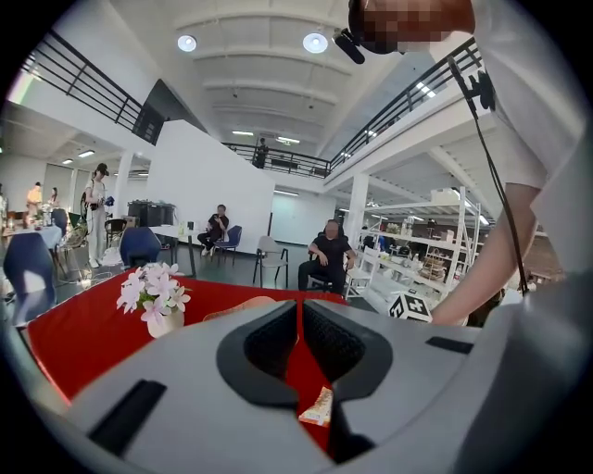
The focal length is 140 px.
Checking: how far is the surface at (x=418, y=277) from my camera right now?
It's about 1.271 meters away.
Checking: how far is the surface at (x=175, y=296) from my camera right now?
It's about 0.260 meters away.
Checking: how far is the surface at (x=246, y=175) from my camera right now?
It's about 3.257 meters away.
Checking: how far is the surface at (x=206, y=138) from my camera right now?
It's about 2.834 meters away.
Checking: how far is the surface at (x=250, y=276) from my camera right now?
It's about 2.451 meters away.
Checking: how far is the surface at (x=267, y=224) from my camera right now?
It's about 3.593 meters away.
